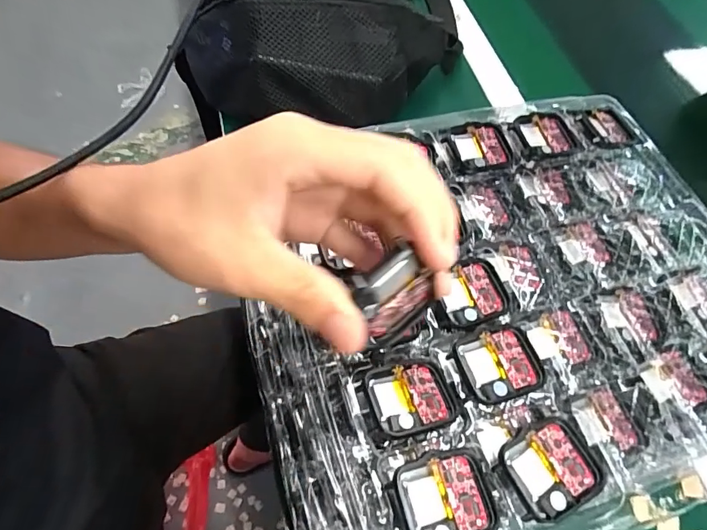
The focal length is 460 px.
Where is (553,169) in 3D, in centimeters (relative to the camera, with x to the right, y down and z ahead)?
(14.5, -6.9, 33.2)

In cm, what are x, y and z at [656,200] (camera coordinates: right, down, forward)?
(21.8, -4.7, 33.2)

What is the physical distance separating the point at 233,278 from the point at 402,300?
0.070 m

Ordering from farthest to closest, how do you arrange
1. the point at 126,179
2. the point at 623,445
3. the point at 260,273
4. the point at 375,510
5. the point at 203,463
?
1. the point at 203,463
2. the point at 623,445
3. the point at 375,510
4. the point at 126,179
5. the point at 260,273

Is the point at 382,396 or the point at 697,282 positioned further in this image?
the point at 697,282

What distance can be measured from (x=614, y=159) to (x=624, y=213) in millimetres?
48

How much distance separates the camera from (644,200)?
0.331 meters

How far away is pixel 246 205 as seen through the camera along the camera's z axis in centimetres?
17.2

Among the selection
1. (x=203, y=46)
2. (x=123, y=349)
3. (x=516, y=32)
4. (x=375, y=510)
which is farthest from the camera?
(x=516, y=32)

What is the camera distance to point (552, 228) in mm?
306

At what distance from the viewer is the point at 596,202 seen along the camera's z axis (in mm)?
323

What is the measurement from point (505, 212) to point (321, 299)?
18.7cm

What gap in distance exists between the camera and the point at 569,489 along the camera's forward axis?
0.217 meters

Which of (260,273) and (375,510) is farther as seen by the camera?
(375,510)

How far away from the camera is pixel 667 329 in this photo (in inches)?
10.93

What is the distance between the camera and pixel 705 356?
0.268 metres

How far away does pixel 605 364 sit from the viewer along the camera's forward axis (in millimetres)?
263

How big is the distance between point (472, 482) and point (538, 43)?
0.628m

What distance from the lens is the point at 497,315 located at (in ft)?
0.858

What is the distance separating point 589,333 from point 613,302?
1.09 inches

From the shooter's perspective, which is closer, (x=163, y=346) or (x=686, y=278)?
(x=686, y=278)

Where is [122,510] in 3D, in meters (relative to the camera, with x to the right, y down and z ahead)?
(-0.202, 0.214, 0.399)

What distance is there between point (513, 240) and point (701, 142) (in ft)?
3.411
